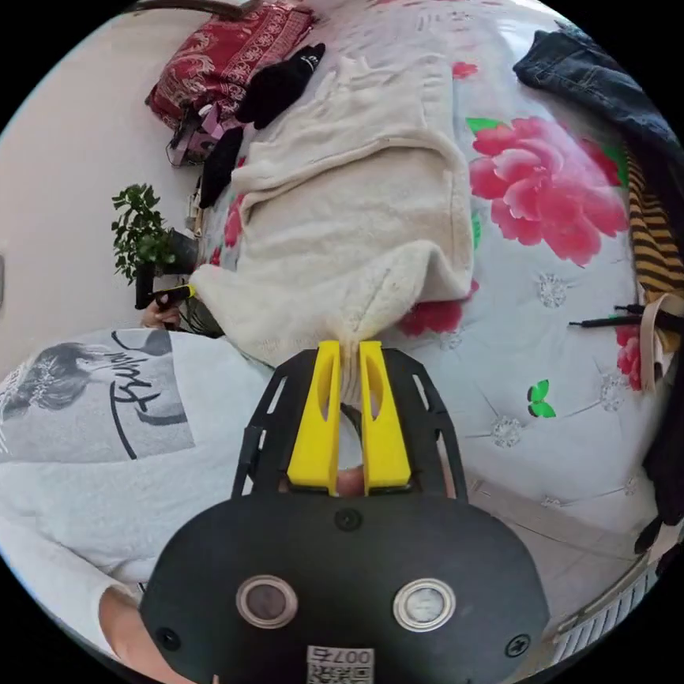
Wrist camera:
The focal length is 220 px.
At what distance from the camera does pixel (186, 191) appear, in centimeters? 106.5
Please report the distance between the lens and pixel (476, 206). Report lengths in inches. 8.2
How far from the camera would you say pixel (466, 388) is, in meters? 0.224
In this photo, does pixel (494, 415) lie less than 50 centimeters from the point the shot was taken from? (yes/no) Yes.
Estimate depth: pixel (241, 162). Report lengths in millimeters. 698
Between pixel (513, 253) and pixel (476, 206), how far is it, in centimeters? 7.4
